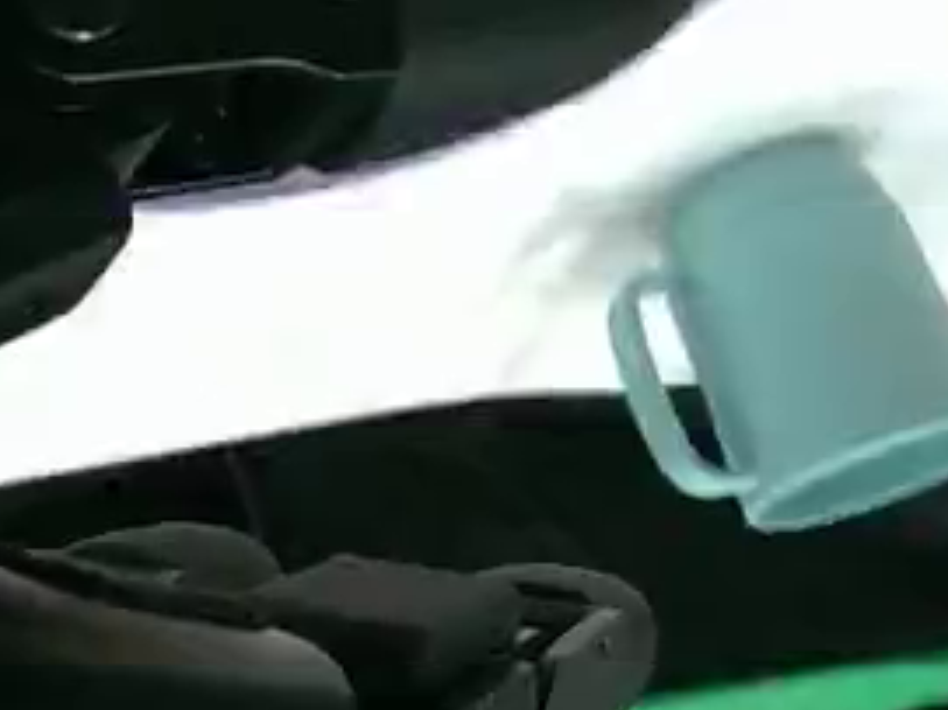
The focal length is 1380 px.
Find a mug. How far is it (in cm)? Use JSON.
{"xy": [848, 382], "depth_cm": 36.7}
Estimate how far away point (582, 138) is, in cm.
35.9
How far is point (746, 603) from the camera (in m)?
0.86
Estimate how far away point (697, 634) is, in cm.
84.1
